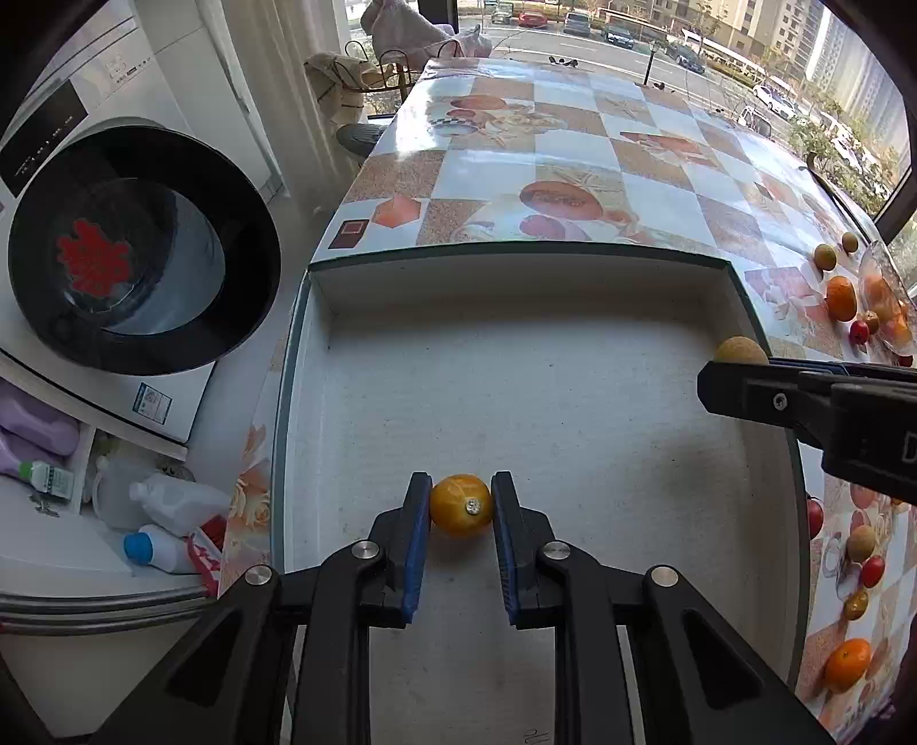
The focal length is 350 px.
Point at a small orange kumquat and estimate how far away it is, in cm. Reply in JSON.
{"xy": [462, 505], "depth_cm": 10.7}
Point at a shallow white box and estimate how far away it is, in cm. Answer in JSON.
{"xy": [516, 367], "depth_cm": 15.1}
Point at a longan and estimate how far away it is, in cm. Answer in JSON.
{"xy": [741, 350], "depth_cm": 10.3}
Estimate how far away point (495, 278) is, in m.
0.152
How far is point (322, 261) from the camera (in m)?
0.138
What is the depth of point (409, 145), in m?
0.227
